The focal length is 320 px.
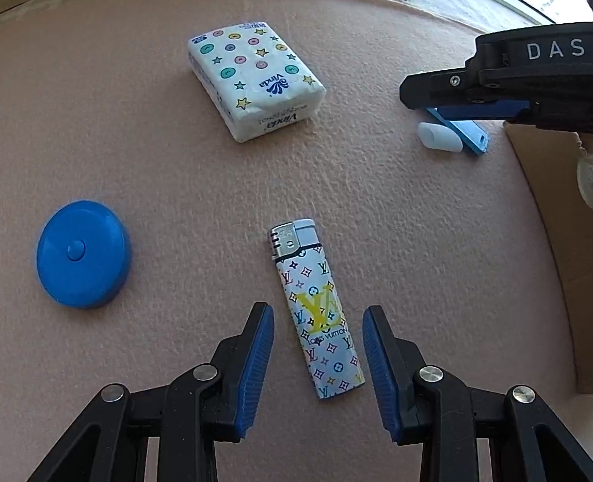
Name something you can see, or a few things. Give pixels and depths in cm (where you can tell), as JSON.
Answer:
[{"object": "white cylinder", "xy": [439, 136], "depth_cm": 18.5}, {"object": "tissue pack", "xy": [255, 79], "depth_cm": 14.7}, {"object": "patterned white lighter", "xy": [317, 309], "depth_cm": 13.5}, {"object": "blue round case", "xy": [83, 253], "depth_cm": 11.8}, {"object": "stand", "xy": [464, 128]}]

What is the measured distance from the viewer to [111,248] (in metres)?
0.12

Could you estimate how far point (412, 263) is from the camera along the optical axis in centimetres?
16.3

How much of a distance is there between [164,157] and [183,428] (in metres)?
0.14

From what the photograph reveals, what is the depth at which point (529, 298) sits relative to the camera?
6.83 inches

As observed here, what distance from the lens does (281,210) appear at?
0.16 meters

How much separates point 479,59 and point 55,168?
0.683 ft

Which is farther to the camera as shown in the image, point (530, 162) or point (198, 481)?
point (530, 162)

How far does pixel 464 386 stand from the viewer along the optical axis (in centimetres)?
6.7

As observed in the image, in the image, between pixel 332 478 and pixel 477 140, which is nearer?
pixel 332 478

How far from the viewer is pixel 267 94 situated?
5.71 inches

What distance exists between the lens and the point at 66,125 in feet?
0.48

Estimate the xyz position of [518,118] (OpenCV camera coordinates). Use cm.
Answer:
(12.6, -6.9, 13.9)

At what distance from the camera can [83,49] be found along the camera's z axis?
166 mm

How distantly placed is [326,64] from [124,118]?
0.14 meters

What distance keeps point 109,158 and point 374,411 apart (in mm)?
187

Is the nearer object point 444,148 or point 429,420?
point 429,420

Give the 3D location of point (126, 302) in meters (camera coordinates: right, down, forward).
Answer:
(-0.078, 0.029, 0.128)
